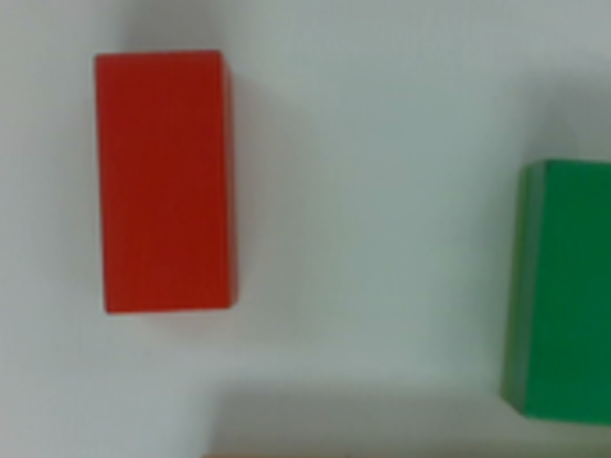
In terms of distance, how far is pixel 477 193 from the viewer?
0.910 feet

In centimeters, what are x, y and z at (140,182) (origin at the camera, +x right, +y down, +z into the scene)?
(-3.7, -1.0, 24.7)

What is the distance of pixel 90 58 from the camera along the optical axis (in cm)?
27.7

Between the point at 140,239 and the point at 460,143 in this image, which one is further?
the point at 460,143

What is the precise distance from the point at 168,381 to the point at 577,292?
0.10m

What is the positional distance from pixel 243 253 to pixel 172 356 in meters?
0.03

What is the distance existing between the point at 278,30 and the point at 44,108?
0.06 m

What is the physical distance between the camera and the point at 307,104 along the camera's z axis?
0.28 metres

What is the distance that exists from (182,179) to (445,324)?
7.9 cm

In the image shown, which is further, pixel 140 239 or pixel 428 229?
pixel 428 229

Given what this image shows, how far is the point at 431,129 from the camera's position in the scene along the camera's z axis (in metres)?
0.28

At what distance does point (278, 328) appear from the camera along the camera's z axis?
277 millimetres

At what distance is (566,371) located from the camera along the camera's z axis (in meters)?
0.25

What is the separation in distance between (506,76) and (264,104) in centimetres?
6.2

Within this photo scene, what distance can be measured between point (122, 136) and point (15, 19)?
0.05 meters

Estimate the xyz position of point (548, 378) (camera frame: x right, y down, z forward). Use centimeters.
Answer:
(5.6, 3.4, 24.9)

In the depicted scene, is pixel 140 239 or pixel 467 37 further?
pixel 467 37

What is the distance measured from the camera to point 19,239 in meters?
0.28

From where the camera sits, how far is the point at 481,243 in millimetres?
277

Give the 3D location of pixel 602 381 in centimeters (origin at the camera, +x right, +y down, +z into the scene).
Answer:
(6.8, 3.5, 24.8)

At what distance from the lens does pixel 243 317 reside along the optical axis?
27.7cm
